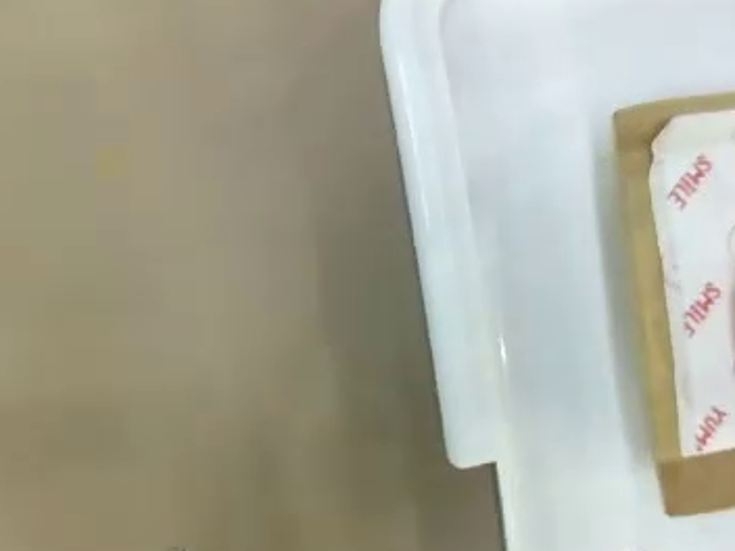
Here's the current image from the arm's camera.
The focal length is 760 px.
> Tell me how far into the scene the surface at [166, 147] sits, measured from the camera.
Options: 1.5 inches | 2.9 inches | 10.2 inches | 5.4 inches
10.2 inches
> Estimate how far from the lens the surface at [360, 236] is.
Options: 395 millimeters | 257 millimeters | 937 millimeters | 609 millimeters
257 millimeters
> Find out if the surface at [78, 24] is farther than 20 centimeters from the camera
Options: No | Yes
Yes
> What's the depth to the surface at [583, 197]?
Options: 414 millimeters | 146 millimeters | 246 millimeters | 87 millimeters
246 millimeters
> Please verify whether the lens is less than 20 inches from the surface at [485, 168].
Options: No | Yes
Yes
